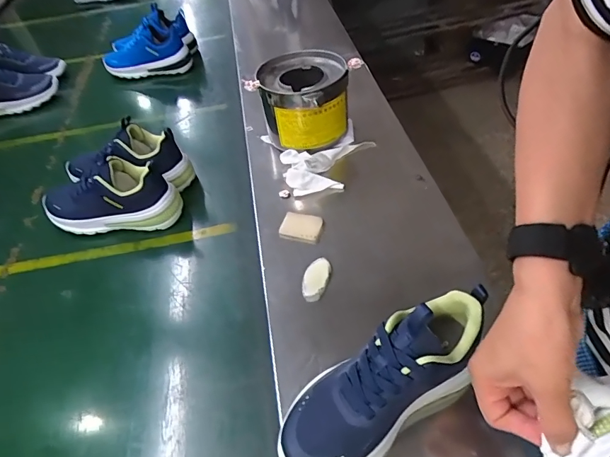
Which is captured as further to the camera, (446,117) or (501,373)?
(446,117)

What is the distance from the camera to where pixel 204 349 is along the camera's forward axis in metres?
0.488

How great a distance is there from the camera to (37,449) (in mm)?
434

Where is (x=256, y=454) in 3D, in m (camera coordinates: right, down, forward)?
(-0.048, 0.222, 0.404)

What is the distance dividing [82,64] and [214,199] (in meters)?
0.602

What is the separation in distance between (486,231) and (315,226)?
962 millimetres

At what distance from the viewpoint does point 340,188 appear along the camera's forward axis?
607 mm

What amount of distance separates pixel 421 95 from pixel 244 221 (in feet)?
5.072

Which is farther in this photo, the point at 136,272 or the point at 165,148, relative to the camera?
the point at 165,148

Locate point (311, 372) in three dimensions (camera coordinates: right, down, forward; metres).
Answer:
(0.006, 0.151, 0.431)

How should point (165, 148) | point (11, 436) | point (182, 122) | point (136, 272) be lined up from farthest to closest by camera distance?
point (182, 122), point (165, 148), point (136, 272), point (11, 436)

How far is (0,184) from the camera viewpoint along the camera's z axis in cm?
71.1

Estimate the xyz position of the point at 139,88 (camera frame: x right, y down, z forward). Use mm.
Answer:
(-377, -320, 938)

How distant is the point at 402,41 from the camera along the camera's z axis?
5.963ft

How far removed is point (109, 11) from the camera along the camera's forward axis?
1.203 metres

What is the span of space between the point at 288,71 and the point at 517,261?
1.642ft

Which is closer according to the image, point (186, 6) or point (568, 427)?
point (568, 427)

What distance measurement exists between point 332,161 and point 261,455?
414 millimetres

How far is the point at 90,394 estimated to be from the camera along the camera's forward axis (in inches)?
18.02

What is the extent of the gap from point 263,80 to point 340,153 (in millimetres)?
164

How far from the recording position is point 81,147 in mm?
808

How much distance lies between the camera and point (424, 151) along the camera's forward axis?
1681 mm

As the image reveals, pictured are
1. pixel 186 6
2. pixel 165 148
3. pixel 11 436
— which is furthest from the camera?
pixel 186 6
